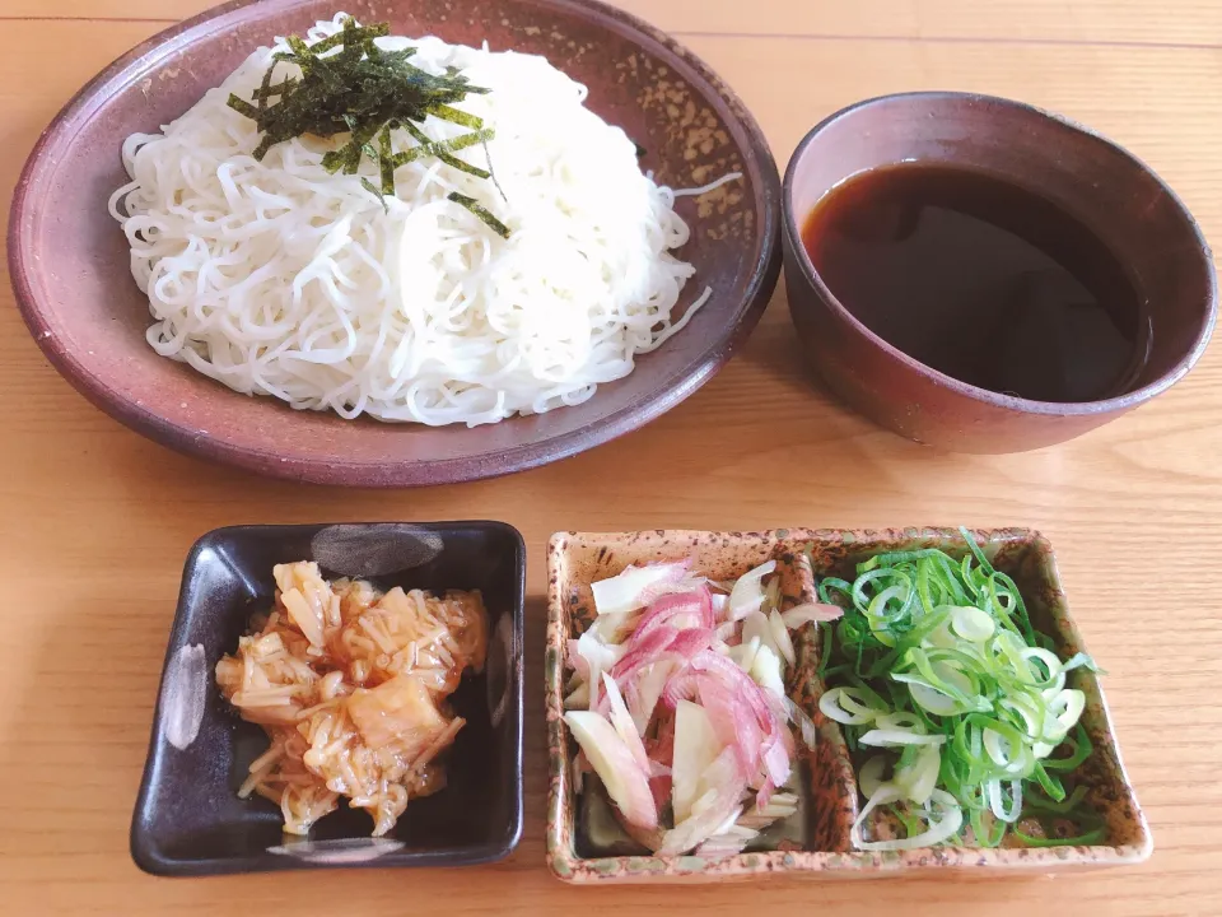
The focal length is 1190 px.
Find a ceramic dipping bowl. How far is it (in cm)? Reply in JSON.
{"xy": [1038, 172], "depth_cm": 38.2}
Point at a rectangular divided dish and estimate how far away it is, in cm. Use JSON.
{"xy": [805, 687], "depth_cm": 29.9}
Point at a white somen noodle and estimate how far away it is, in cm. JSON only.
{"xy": [405, 264], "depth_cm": 34.1}
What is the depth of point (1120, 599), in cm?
34.3
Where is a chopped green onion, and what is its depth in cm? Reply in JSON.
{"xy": [955, 704], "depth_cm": 28.8}
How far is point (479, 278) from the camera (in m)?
0.349
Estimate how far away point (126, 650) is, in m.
0.317
